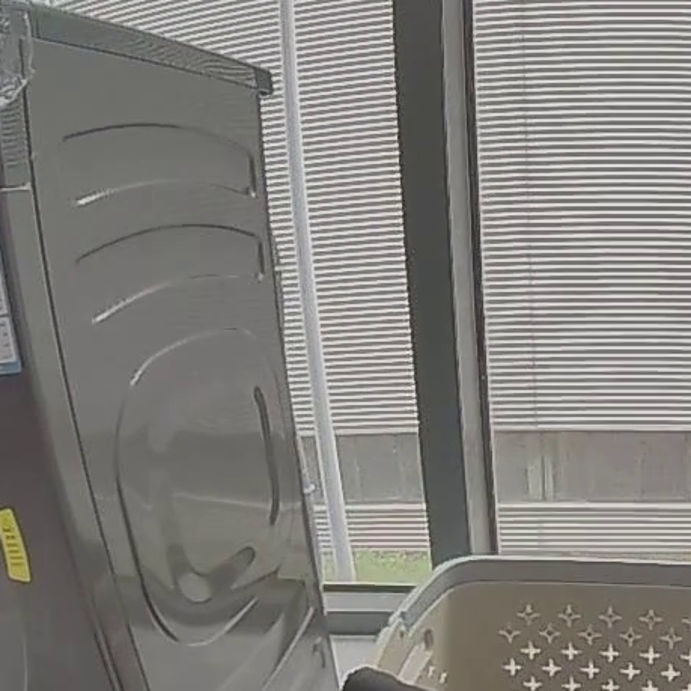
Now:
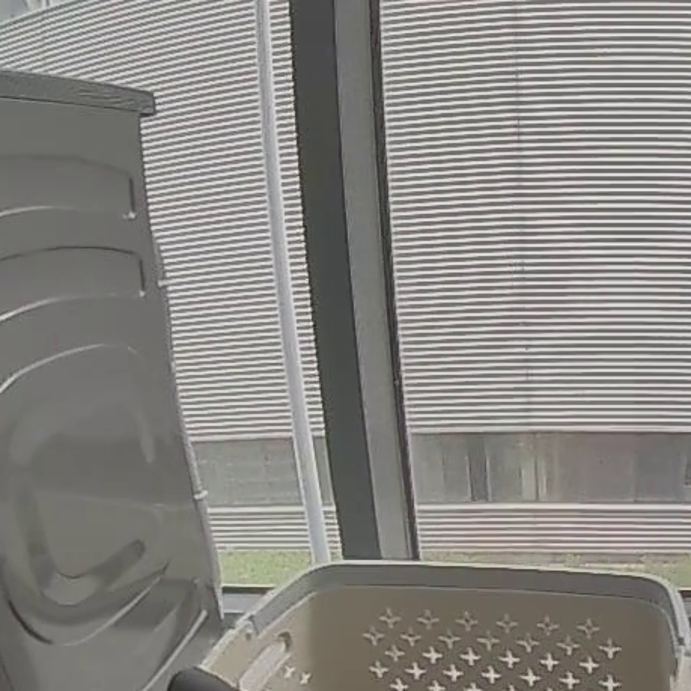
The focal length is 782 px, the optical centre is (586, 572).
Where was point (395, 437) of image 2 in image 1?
[476, 431]
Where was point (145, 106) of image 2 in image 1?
[258, 81]
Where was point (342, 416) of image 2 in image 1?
[437, 410]
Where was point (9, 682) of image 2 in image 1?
[147, 686]
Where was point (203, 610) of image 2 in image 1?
[309, 610]
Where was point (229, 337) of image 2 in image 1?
[309, 330]
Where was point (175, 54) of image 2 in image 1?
[259, 38]
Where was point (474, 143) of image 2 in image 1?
[569, 138]
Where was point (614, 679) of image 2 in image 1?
out of view
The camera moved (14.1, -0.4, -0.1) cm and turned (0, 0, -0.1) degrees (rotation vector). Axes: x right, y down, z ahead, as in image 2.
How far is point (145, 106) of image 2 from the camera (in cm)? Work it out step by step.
Match in image 1: (258, 81)
Lens distortion: too large to triangulate
Depth ≈ 68.6 cm
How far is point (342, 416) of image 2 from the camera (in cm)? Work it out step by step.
Match in image 1: (437, 410)
Lens distortion: too large to triangulate
Depth ≈ 108.8 cm
